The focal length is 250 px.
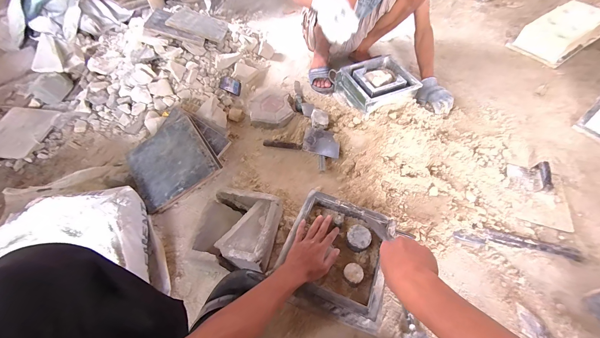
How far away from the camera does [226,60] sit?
1.159m

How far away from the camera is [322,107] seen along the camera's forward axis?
106.5 cm

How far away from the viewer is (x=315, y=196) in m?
0.698

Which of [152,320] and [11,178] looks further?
[11,178]

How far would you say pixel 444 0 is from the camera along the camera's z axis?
1.474 meters

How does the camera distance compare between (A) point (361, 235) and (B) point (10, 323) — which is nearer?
(B) point (10, 323)

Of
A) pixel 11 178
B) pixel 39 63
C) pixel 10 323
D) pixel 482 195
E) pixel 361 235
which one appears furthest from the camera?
pixel 39 63

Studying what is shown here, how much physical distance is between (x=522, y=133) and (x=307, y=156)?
79.0 centimetres

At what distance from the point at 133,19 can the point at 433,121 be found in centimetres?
177.1

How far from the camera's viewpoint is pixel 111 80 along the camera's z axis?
1.144 metres

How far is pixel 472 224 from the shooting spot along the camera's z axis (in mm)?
745

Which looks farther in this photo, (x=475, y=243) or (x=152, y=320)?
(x=475, y=243)

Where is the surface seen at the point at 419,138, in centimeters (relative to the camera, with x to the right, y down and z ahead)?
(39.5, -10.1, 83.3)

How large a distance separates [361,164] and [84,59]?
134.4 centimetres

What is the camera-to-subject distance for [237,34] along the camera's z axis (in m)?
1.253

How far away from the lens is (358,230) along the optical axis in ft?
2.075

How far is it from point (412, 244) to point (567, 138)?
0.967m

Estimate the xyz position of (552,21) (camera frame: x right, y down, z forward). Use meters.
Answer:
(1.150, -0.669, 1.148)

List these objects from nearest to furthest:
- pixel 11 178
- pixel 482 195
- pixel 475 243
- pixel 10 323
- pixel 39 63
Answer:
pixel 10 323 → pixel 475 243 → pixel 482 195 → pixel 11 178 → pixel 39 63

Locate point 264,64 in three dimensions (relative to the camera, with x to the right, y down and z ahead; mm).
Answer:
(-172, -513, 1243)

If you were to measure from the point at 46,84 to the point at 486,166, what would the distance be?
5.725ft

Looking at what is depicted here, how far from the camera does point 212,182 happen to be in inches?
34.68

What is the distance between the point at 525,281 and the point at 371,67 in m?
0.856
